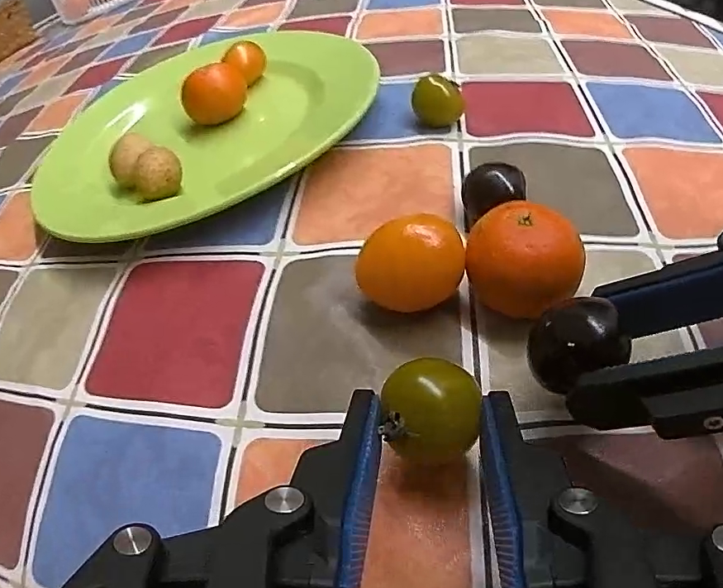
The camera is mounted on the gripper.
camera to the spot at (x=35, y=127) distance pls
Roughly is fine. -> Around 15 inches.
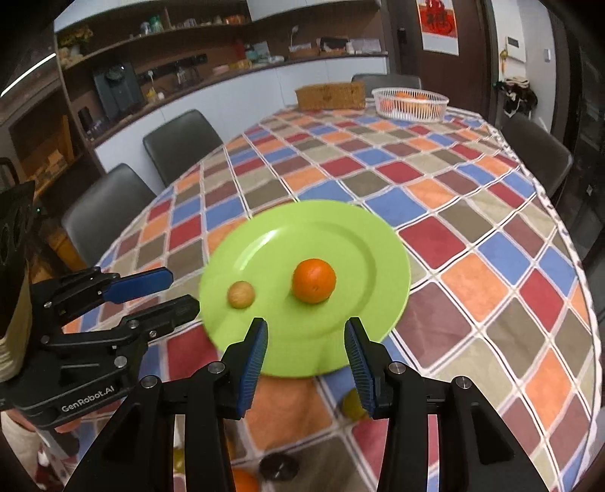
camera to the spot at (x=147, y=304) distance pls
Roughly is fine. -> Around 10 inches.
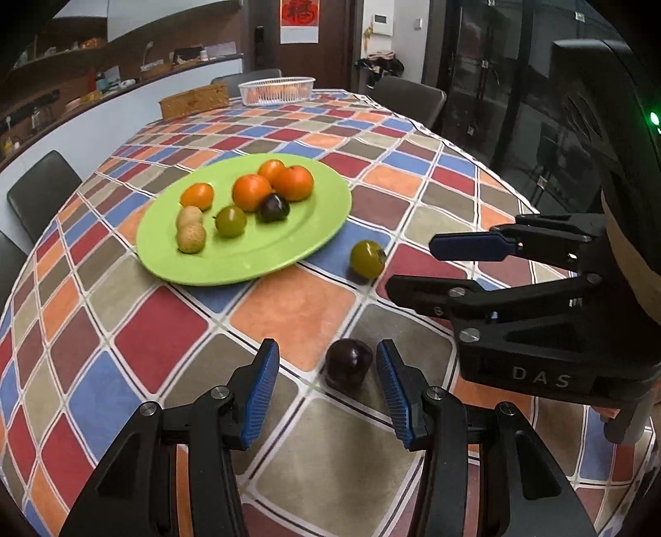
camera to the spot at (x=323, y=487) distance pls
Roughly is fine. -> Around 4 inches.
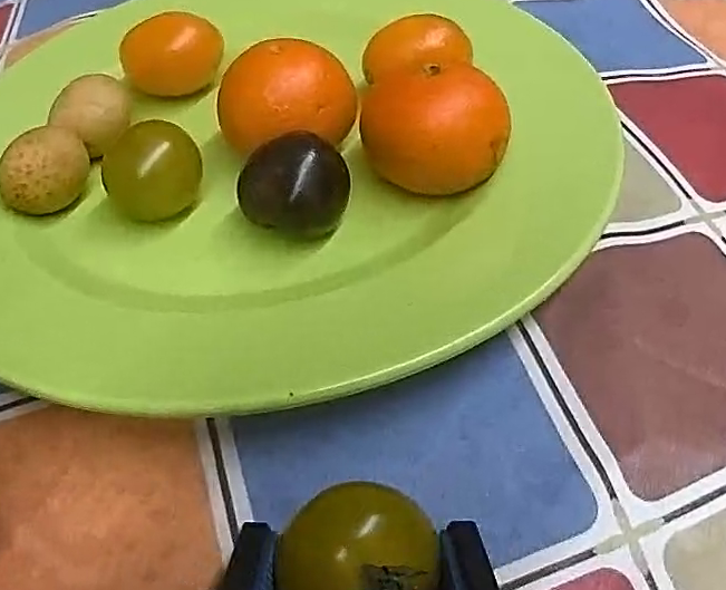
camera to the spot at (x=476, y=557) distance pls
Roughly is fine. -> Around 4 inches.
